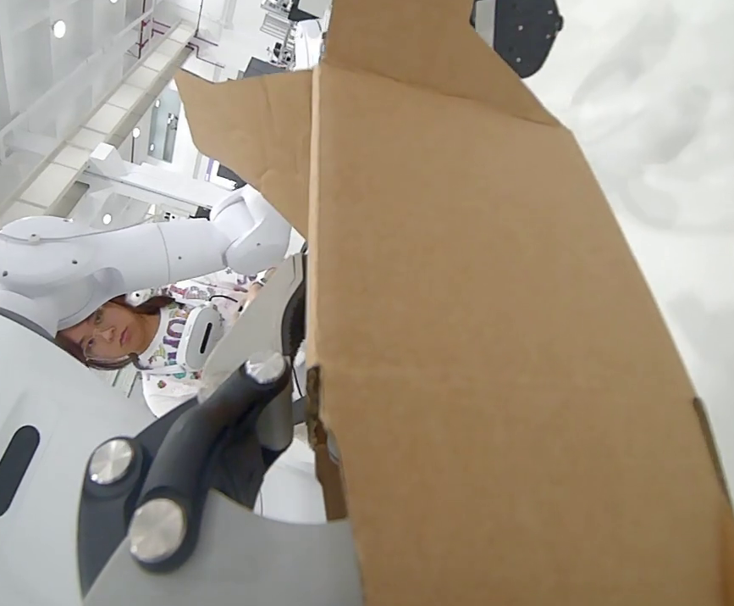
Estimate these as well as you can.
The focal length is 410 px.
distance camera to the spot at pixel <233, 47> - 603.0 centimeters.
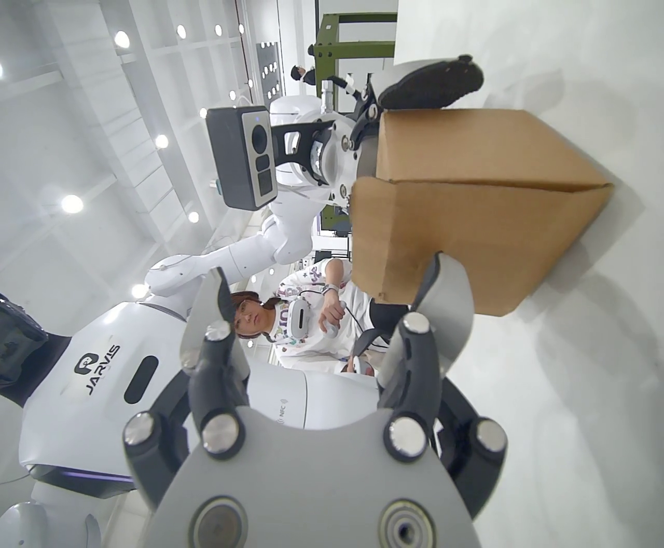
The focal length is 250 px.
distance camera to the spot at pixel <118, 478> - 30.0 centimeters.
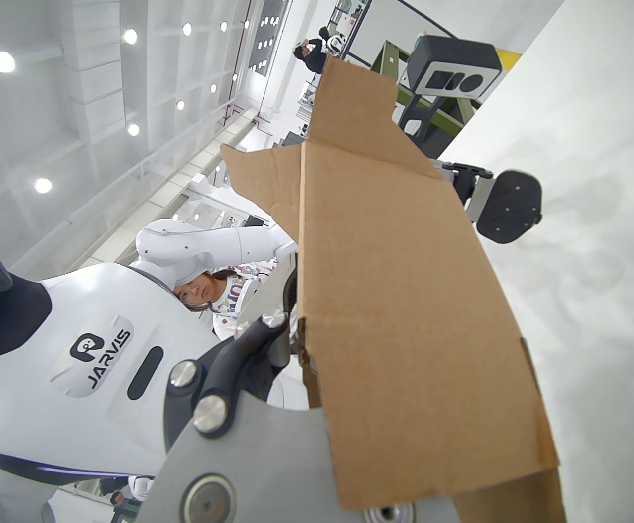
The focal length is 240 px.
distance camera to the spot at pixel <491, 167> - 37.8 centimeters.
